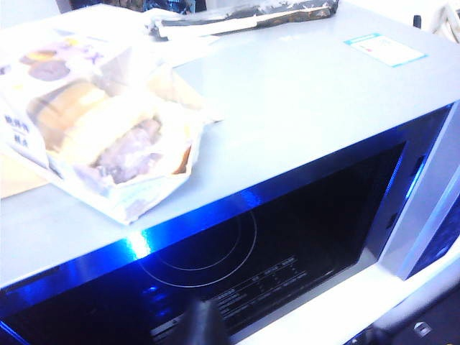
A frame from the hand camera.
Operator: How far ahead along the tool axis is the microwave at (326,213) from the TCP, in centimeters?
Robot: around 25.8 cm
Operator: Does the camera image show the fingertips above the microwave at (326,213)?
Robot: no
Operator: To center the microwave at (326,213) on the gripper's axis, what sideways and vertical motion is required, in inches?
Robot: right 4.6 in, down 6.1 in
